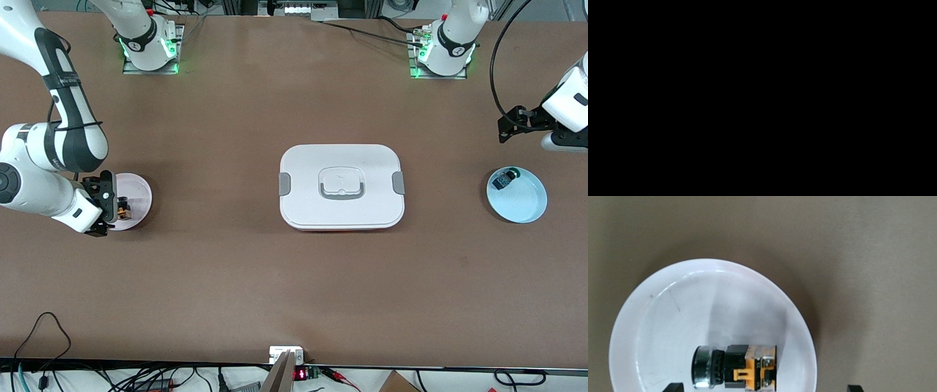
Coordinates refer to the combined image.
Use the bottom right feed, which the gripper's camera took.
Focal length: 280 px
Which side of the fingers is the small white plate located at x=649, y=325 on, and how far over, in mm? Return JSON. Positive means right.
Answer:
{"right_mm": -116}
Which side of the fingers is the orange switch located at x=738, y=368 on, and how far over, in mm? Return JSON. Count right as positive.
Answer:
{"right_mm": -26}
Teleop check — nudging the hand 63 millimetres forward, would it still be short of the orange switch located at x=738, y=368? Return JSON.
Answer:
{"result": false}
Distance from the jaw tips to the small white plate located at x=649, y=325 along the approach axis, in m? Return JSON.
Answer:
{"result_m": 0.096}
